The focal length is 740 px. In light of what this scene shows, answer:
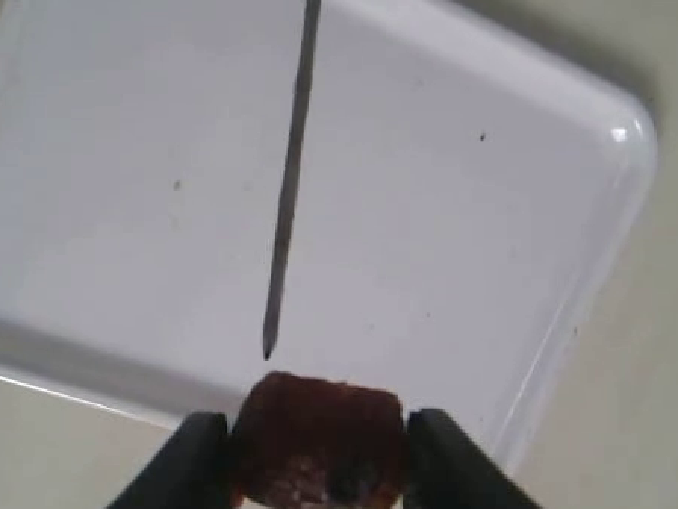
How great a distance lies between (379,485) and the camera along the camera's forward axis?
10.9cm

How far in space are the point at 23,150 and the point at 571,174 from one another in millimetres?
223

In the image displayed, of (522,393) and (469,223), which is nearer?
(469,223)

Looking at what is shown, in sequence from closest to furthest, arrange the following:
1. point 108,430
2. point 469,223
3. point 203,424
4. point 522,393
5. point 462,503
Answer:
point 462,503, point 203,424, point 108,430, point 469,223, point 522,393

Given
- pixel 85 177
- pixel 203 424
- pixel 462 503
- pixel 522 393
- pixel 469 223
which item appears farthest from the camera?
pixel 522 393

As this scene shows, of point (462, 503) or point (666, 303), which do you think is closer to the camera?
point (462, 503)

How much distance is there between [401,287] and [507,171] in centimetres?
6.6

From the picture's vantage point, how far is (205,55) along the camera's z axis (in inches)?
10.97

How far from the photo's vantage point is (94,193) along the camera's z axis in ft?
0.915

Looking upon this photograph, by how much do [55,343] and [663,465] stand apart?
0.292 m

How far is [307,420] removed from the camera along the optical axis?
0.354 feet

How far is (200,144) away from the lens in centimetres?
28.5

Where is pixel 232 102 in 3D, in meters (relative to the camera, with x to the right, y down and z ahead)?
(-0.041, -0.058, 0.285)

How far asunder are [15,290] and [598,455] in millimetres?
273

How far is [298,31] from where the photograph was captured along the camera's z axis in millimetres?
286

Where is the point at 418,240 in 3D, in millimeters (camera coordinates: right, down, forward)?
(34, -6, 316)

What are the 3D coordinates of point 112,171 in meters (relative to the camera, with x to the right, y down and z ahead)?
(-0.085, -0.031, 0.279)

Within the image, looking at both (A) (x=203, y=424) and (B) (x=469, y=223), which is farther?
(B) (x=469, y=223)

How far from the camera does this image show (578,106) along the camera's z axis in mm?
320

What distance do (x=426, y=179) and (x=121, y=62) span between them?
0.421ft

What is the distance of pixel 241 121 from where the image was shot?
0.942 feet

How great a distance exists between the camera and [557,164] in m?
0.325

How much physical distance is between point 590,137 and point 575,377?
0.362 feet
